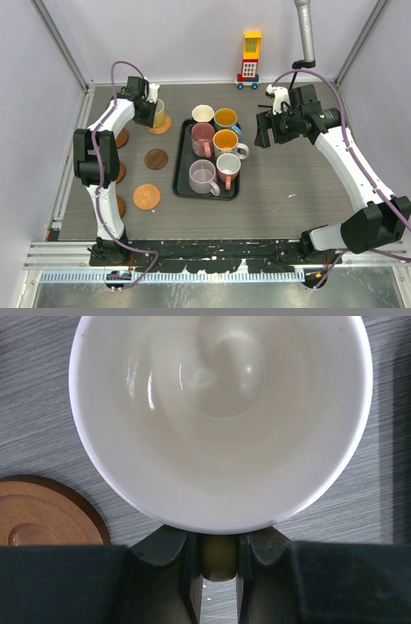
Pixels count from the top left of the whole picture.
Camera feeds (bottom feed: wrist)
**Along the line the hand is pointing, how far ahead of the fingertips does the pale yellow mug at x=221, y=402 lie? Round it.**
2 inches

